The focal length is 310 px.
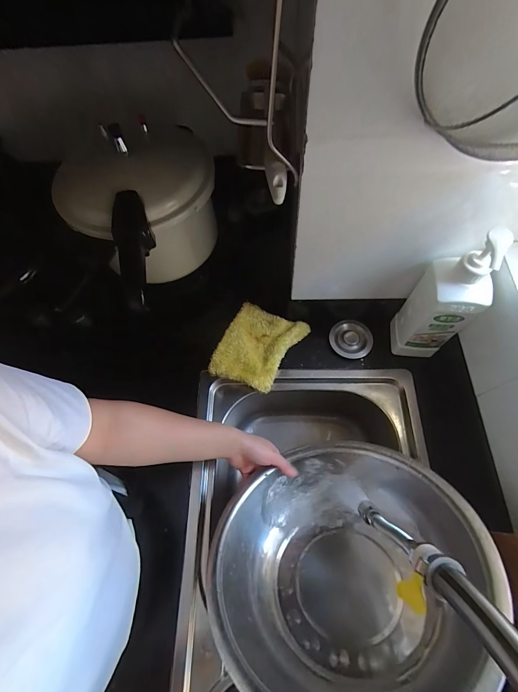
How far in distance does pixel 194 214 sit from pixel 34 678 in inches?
20.54

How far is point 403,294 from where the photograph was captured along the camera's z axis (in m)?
0.543

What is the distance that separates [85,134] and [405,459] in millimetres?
901

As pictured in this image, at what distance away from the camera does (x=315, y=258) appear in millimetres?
481

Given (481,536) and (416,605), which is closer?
(416,605)

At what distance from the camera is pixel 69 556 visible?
0.261 metres

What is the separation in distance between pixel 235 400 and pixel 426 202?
1.457 feet

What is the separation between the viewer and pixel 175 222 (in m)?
0.475

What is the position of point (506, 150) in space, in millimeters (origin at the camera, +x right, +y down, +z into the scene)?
(244, -193, 307)

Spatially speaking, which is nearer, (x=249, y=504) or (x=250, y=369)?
(x=249, y=504)

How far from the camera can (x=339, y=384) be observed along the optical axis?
0.609 metres

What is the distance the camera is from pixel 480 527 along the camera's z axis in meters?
0.364

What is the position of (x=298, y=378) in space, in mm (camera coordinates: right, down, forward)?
(77, 63, 608)

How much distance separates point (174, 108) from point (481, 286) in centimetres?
59.5

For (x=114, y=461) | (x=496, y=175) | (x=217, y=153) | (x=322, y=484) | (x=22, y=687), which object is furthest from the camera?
(x=217, y=153)

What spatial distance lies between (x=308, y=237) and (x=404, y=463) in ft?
1.196

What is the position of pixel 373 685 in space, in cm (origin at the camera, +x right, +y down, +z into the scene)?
(12.1, 35.8, 32.8)

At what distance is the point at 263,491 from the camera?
51.9 cm

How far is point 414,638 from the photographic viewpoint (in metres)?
0.367

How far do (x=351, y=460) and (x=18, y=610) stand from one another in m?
0.441

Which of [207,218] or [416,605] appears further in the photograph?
[207,218]

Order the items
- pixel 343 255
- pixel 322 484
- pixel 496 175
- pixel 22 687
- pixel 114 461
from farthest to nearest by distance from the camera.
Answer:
pixel 322 484 → pixel 343 255 → pixel 114 461 → pixel 496 175 → pixel 22 687

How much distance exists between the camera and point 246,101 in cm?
46.1
